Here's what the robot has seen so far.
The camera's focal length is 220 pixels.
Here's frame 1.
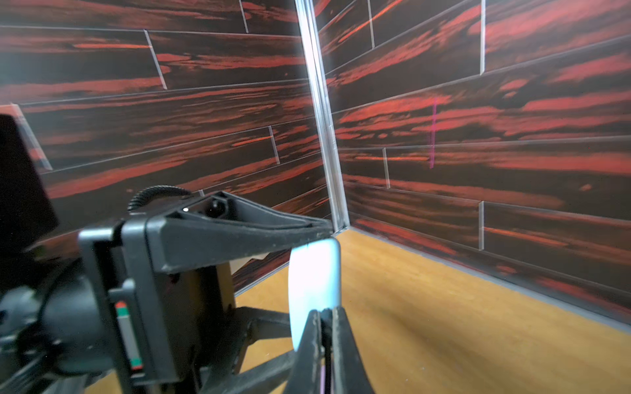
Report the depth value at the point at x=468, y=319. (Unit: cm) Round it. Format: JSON {"value_cm": 39}
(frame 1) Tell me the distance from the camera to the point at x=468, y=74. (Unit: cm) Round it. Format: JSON {"value_cm": 39}
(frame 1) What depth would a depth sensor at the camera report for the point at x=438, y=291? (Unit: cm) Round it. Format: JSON {"value_cm": 46}
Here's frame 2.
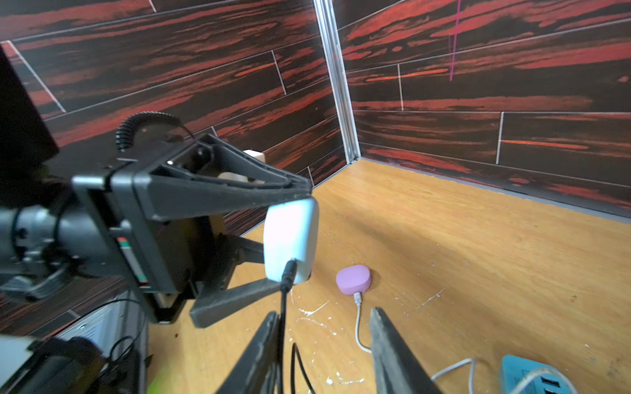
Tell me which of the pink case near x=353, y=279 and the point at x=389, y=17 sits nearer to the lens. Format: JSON {"value": "pink case near x=353, y=279"}
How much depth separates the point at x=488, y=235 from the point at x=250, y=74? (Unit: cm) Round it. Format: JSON {"value_cm": 18}
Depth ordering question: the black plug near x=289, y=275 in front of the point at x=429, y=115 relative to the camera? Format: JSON {"value": true}
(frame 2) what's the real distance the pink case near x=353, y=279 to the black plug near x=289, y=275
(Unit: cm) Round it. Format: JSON {"value_cm": 28}
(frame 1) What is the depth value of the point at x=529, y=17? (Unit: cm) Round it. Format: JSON {"value_cm": 31}
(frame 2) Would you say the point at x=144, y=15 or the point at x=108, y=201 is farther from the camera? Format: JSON {"value": "point at x=144, y=15"}
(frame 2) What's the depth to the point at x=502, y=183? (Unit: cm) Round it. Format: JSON {"value_cm": 49}
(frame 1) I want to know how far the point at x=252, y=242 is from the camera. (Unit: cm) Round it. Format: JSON {"value_cm": 9}
